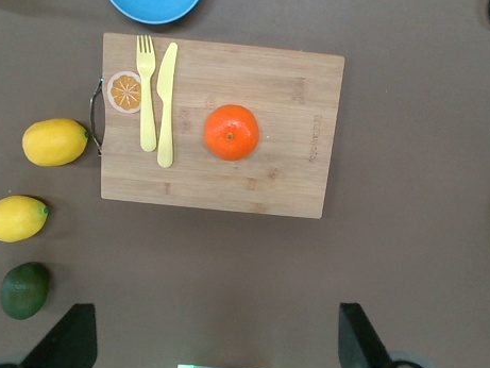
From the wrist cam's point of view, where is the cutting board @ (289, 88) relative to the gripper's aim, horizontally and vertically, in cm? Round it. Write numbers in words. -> seven centimetres right, twelve centimetres up
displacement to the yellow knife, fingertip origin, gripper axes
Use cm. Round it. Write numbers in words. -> ten centimetres left, fourteen centimetres up, forty-one centimetres forward
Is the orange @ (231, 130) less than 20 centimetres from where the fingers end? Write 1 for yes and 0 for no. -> 0
